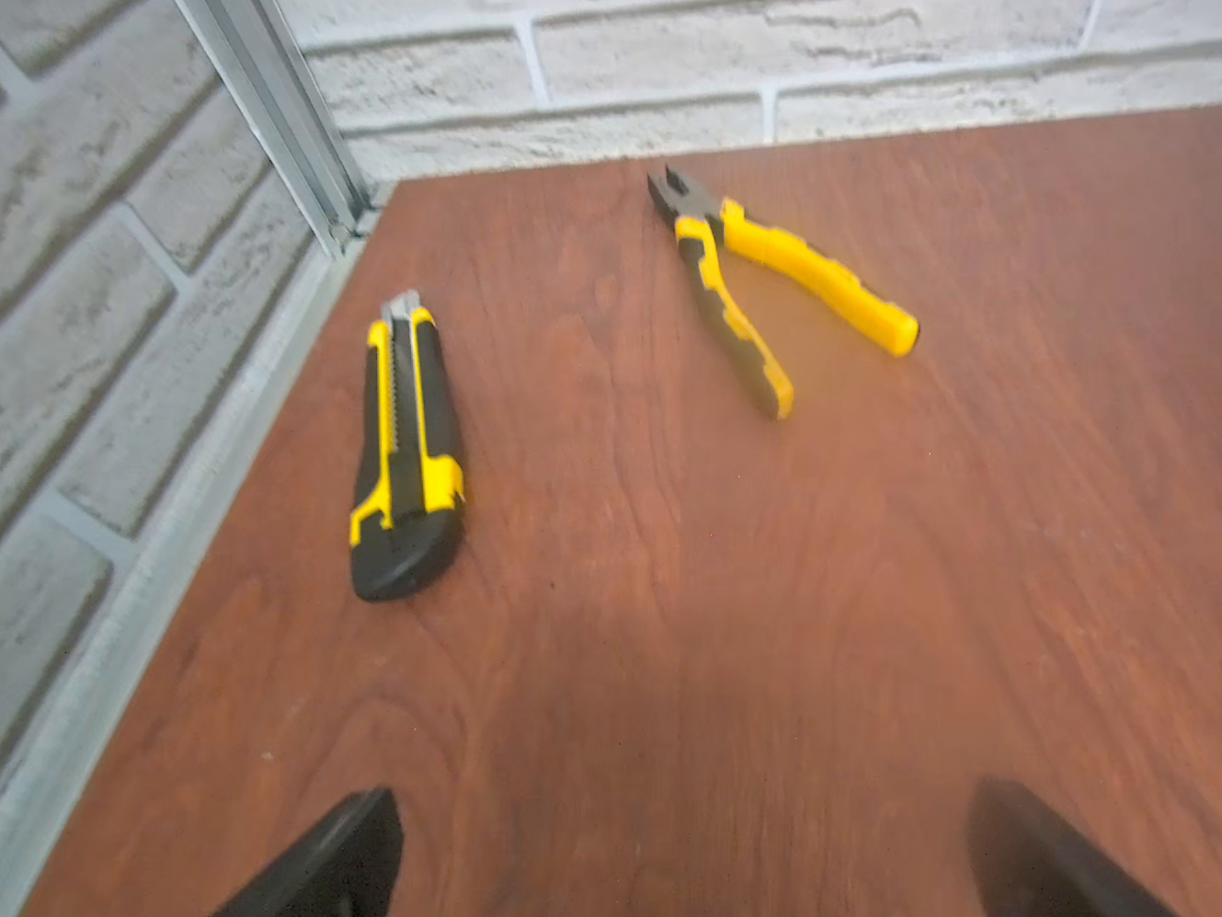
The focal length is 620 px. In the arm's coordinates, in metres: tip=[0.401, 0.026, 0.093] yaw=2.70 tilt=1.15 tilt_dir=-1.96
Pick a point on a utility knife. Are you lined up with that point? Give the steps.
Utility knife: at (402, 452)
Going straight down, the gripper lands at: (725, 878)
Offset right in the picture ≈ -0.118 m
Offset up in the picture ≈ 0.127 m
Picture right, in the arm's axes = (cos(yaw), sin(yaw)) = (cos(2.70), sin(2.70)) = (-0.904, 0.427)
Picture up, in the arm's axes = (-sin(yaw), cos(yaw)) = (-0.427, -0.904)
Move = offset right × picture right + offset up × picture up = -0.118 × (-0.904, 0.427) + 0.127 × (-0.427, -0.904) = (0.052, -0.165) m
Target = tip + move = (0.401, 0.026) + (0.052, -0.165) = (0.453, -0.139) m
Distance to move = √(0.052² + (-0.165)²) = 0.173 m
Lined up (within 0.02 m)? 0.173 ≥ 0.02, so no
